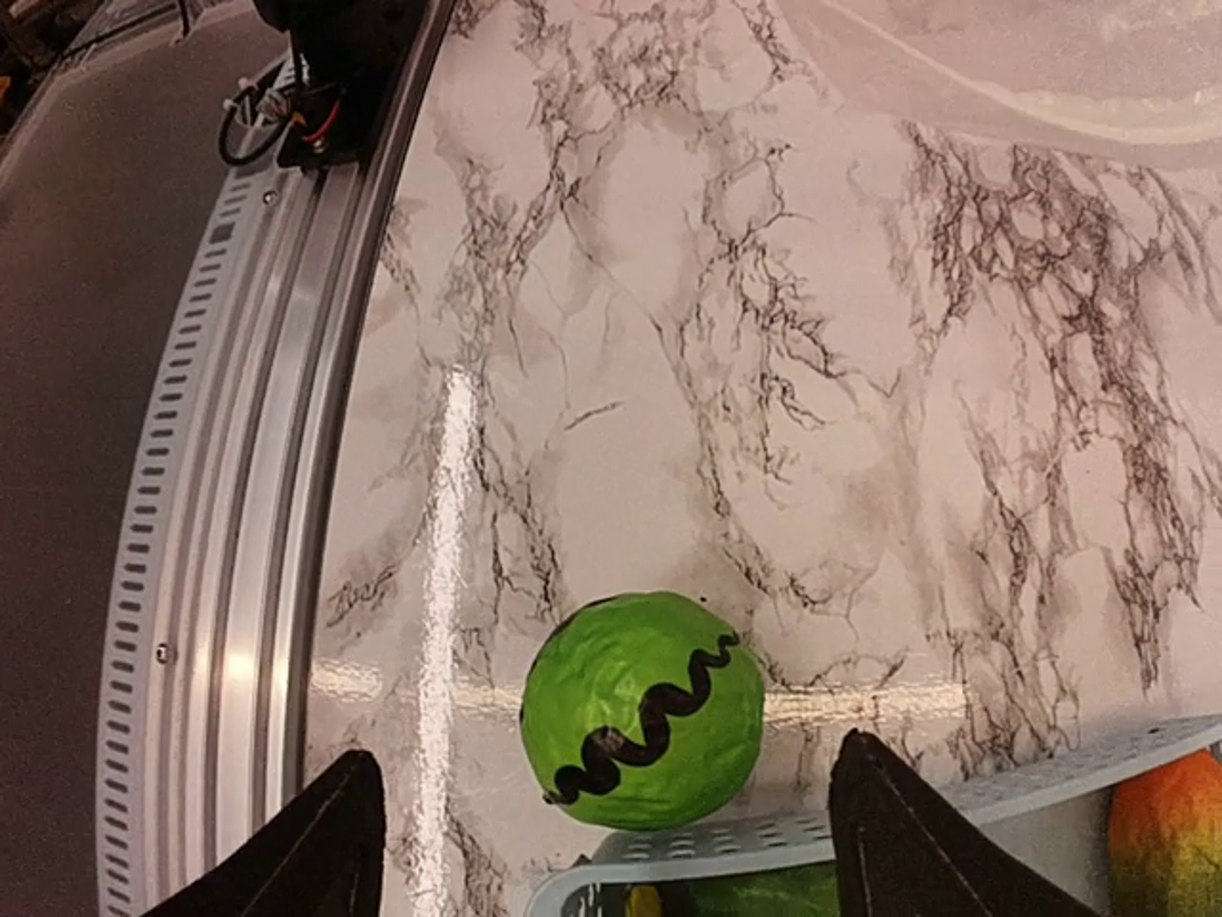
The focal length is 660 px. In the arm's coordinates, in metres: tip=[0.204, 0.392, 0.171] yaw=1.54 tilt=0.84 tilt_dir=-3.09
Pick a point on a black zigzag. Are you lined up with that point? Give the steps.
Black zigzag: at (604, 746)
Going straight down, the gripper lands at: (627, 751)
Gap right in the image ≈ -0.007 m
Gap up in the image ≈ 0.002 m
Image right, in the arm's axes = (cos(yaw), sin(yaw)) = (cos(1.54), sin(1.54)) = (0.031, 1.000)
Image up, in the arm's axes = (-sin(yaw), cos(yaw)) = (-1.000, 0.031)
Move = gap right × image right + gap up × image up = -0.007 × (0.031, 1.000) + 0.002 × (-1.000, 0.031) = (-0.002, -0.007) m
New position = tip + move = (0.204, 0.392) + (-0.002, -0.007) = (0.202, 0.385) m
Length of the move = √((-0.002)² + (-0.007)²) = 0.007 m
Lined up (within 0.02 m)? 0.007 < 0.02, so yes
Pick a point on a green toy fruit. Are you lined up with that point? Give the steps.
Green toy fruit: at (642, 698)
Going straight down, the gripper lands at: (627, 751)
Gap right in the image ≈ 0.004 m
Gap up in the image ≈ 0.015 m
Image right, in the arm's axes = (cos(yaw), sin(yaw)) = (cos(1.54), sin(1.54)) = (0.031, 1.000)
Image up, in the arm's axes = (-sin(yaw), cos(yaw)) = (-1.000, 0.031)
Move = gap right × image right + gap up × image up = 0.004 × (0.031, 1.000) + 0.015 × (-1.000, 0.031) = (-0.015, 0.004) m
New position = tip + move = (0.204, 0.392) + (-0.015, 0.004) = (0.189, 0.396) m
Length of the move = √((-0.015)² + 0.004²) = 0.016 m
Lined up (within 0.02 m)? 0.016 < 0.02, so yes
